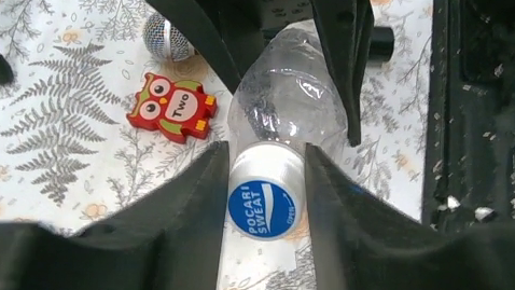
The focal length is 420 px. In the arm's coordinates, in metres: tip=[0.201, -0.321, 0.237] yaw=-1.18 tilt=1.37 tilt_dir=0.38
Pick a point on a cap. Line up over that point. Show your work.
Cap: pixel (268, 173)
Going straight down, the gripper lands at: (258, 250)
Gap right in the picture ≈ 0.000 m
Gap up in the picture ≈ -0.008 m, ignoring height (the point only appears above the landing spot because of the viewpoint)
Picture right, in the arm's axes = (cos(yaw), sin(yaw)) = (cos(-1.18), sin(-1.18)) = (0.381, -0.925)
Picture up, in the arm's axes = (-sin(yaw), cos(yaw)) = (0.925, 0.381)
Move = gap right × picture right + gap up × picture up = 0.000 × (0.381, -0.925) + (-0.008) × (0.925, 0.381) = (-0.007, -0.003) m
Goal = tip + move = (0.201, -0.321) + (-0.007, -0.003) = (0.194, -0.324) m
Distance to move = √((-0.007)² + (-0.003)²) = 0.008 m
Lined up before the move (within 0.02 m)? 0.008 < 0.02, so yes
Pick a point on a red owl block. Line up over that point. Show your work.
Red owl block: pixel (177, 109)
Going straight down, the gripper lands at: (258, 250)
Gap right in the picture ≈ -0.073 m
Gap up in the picture ≈ 0.113 m
Picture right, in the arm's axes = (cos(yaw), sin(yaw)) = (cos(-1.18), sin(-1.18)) = (0.381, -0.925)
Picture up, in the arm's axes = (-sin(yaw), cos(yaw)) = (0.925, 0.381)
Move = gap right × picture right + gap up × picture up = -0.073 × (0.381, -0.925) + 0.113 × (0.925, 0.381) = (0.077, 0.111) m
Goal = tip + move = (0.201, -0.321) + (0.077, 0.111) = (0.278, -0.210) m
Distance to move = √(0.077² + 0.111²) = 0.135 m
Lined up before the move (within 0.02 m)? 0.135 ≥ 0.02, so no
